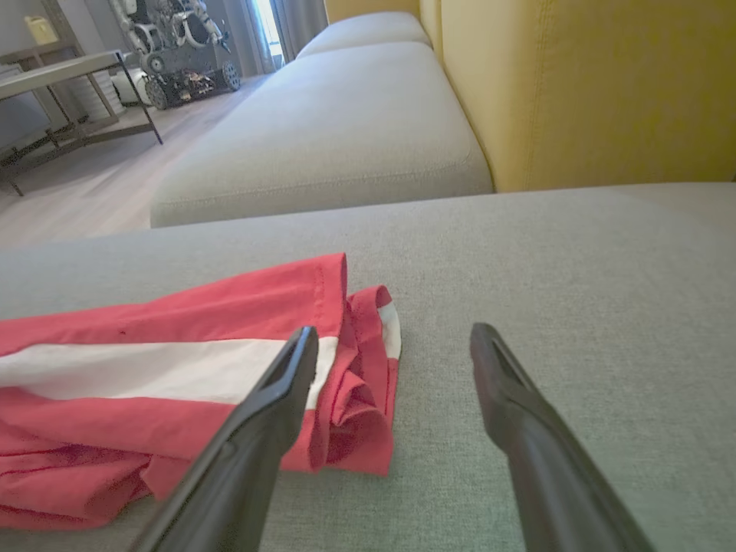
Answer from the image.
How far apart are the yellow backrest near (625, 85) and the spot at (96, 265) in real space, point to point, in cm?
About 60.3 centimeters.
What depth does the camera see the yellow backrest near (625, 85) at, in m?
About 0.422 meters.
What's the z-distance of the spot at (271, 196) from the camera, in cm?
About 59.6 centimeters.
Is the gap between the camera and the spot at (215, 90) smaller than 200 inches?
Yes.
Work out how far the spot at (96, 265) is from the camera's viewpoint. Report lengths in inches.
About 15.4 inches.
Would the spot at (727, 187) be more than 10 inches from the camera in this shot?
Yes.
